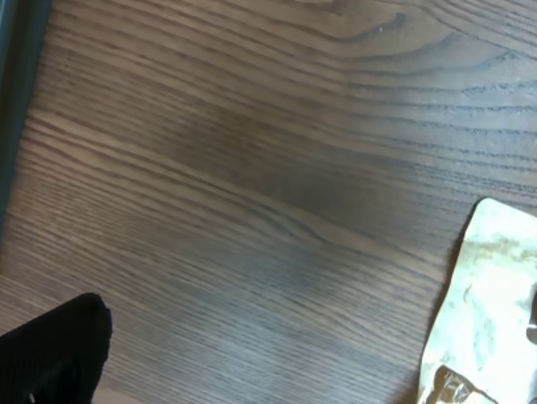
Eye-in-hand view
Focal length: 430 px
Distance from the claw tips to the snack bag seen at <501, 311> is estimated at 185 mm.
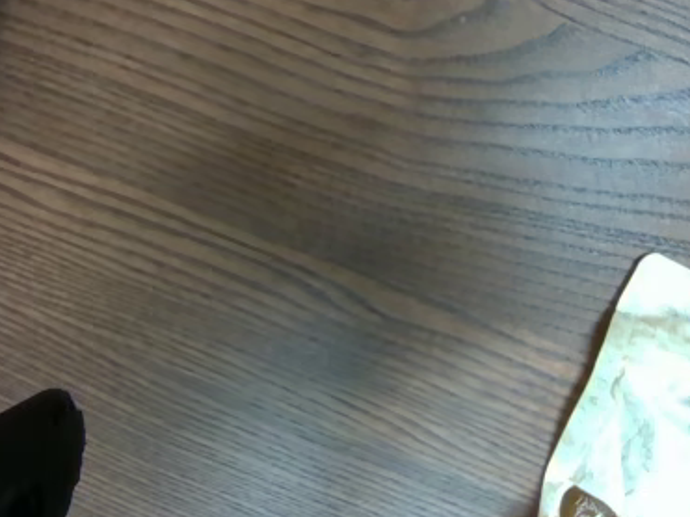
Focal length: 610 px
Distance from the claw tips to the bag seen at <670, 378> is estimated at 189 mm.
